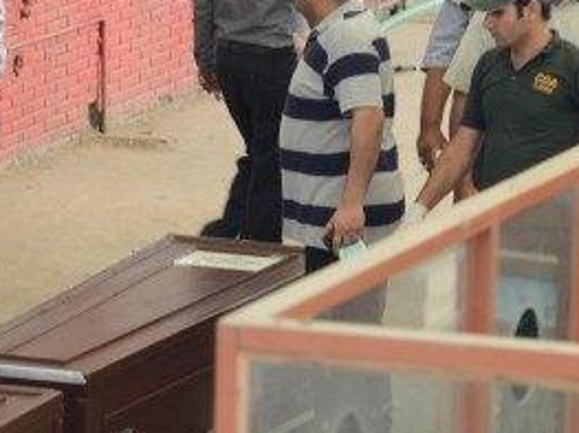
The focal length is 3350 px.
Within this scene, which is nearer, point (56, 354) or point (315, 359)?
point (315, 359)

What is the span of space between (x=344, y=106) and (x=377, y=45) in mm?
258

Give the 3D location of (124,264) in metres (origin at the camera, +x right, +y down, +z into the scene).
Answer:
(-0.60, 0.18, 12.16)

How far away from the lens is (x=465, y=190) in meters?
11.3

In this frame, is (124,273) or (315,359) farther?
(124,273)

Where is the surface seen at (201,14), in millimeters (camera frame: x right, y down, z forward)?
(-364, -837, 13866)

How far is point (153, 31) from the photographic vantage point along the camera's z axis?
59.0 ft

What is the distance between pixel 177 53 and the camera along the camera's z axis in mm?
18337

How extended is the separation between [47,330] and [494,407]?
186 inches

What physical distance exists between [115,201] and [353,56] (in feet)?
16.4

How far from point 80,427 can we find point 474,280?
338 cm

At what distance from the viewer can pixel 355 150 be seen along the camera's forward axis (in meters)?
11.0

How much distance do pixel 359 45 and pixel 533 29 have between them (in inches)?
23.6

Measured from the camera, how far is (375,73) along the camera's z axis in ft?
36.5

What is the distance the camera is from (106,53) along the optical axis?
17.4 m

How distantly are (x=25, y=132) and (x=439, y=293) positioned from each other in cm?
946

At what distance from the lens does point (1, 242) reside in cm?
1501

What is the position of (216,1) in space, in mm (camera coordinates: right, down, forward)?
(-298, -885, 13769)

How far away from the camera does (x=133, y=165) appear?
16722 millimetres

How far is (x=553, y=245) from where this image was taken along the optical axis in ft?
25.8
